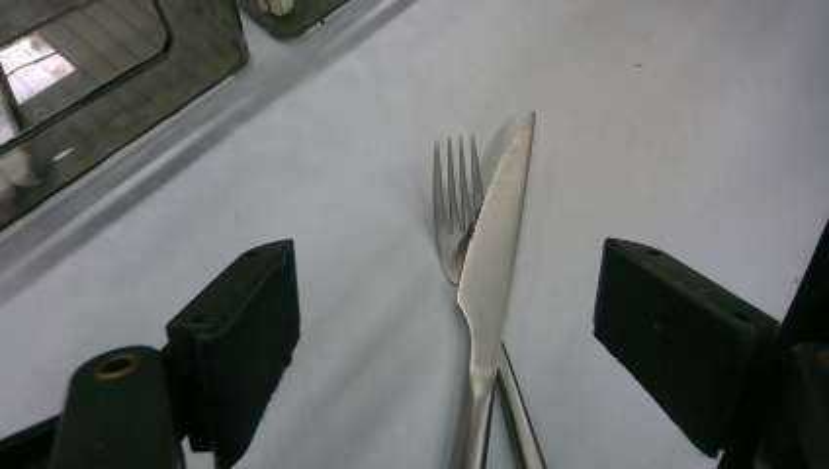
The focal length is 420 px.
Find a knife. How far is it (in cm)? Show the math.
Location: (485, 284)
Opposite edges: (461, 285), (509, 292)
Size in pixels = sqrt((509 - 461)**2 + (292 - 285)**2) = 49 px
Physical size ~ 2.1 cm
Depth = focal length * physical size / size in pixels = 420 * 2.1 / 49 = 18.0 cm
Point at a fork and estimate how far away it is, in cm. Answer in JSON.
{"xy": [456, 223], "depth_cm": 18.6}
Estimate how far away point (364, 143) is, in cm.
19.5
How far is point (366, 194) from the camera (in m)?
0.19
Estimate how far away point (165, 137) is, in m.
0.18
